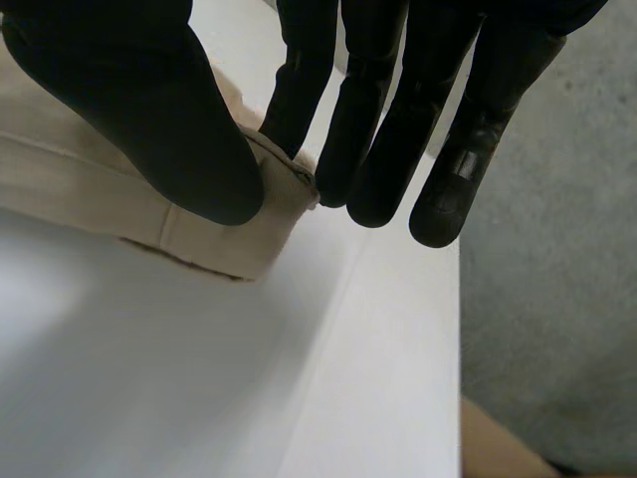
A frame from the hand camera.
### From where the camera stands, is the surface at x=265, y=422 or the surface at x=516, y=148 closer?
the surface at x=265, y=422

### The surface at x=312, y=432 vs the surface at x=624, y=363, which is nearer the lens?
the surface at x=312, y=432

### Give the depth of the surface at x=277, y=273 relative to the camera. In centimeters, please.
approximately 26.5 cm

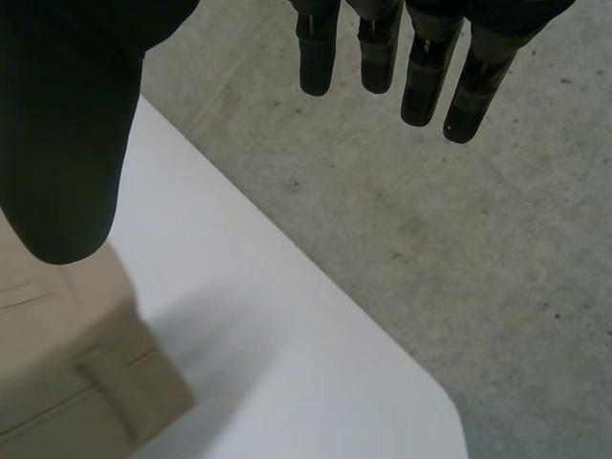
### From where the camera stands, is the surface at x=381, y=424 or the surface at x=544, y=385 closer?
the surface at x=381, y=424

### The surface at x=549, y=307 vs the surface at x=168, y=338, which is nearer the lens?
the surface at x=168, y=338

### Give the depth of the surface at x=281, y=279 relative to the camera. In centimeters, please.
approximately 51.1 cm

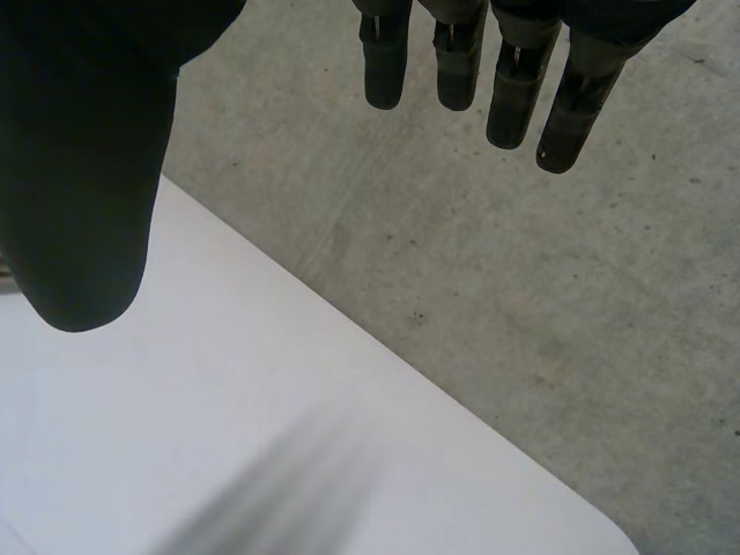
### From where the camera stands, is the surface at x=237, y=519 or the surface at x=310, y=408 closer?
the surface at x=237, y=519

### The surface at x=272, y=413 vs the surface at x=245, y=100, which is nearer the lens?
the surface at x=272, y=413

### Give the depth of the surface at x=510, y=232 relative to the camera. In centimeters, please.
approximately 66.4 cm

